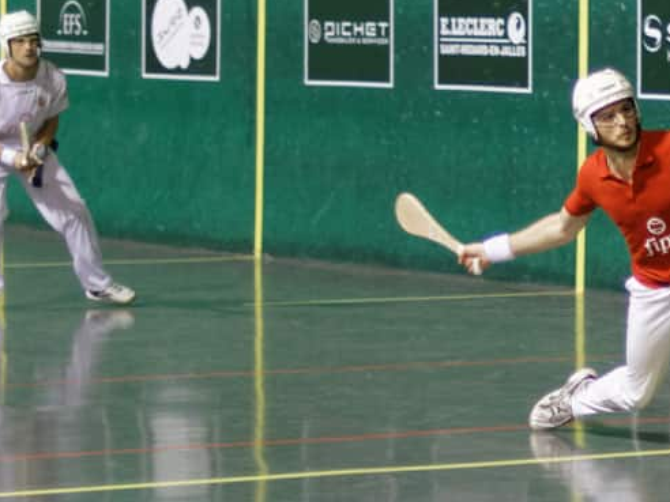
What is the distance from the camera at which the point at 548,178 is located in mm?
16569

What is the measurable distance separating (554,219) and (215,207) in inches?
340

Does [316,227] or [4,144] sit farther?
[316,227]

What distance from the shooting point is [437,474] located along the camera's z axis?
1009cm

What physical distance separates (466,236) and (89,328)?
3357 mm

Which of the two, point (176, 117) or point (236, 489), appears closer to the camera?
point (236, 489)

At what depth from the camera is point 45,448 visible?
10663mm

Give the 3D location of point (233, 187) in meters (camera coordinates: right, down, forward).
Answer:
(-0.68, -0.43, 18.84)

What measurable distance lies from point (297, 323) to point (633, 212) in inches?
186

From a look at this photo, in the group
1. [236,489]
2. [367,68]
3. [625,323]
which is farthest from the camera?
[367,68]

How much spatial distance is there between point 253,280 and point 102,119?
3.21 metres

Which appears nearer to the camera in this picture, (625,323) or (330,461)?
(330,461)

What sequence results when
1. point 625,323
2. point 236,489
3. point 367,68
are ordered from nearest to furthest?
point 236,489 → point 625,323 → point 367,68

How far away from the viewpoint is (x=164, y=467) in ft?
33.5

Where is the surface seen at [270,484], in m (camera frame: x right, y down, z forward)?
(-0.23, 0.82, 9.83)

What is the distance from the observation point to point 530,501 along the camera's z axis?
9479 mm

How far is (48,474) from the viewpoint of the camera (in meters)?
10.1

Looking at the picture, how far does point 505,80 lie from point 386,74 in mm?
1093

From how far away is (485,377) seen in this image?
12688 mm

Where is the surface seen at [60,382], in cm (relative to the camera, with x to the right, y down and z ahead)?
(-123, 59, 1252)

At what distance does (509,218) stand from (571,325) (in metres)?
2.21

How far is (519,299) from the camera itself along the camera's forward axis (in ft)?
52.4

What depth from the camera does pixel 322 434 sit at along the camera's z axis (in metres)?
11.0
